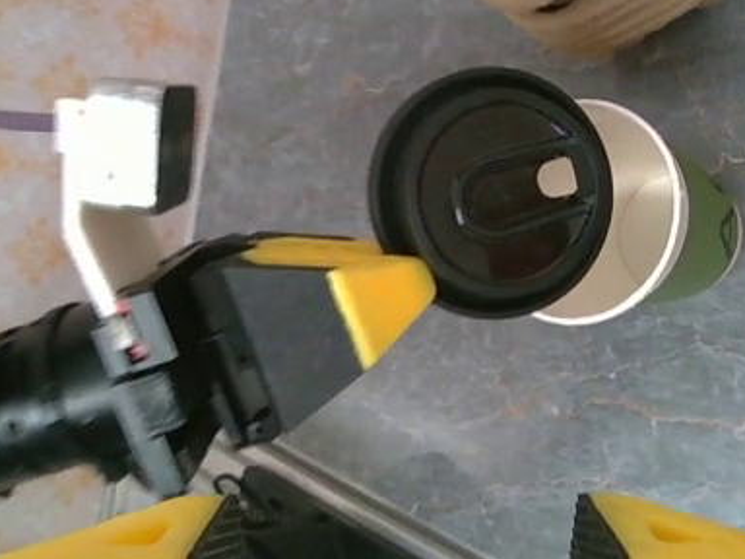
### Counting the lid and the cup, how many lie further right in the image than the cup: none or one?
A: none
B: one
A

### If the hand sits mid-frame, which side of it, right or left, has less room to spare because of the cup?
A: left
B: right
B

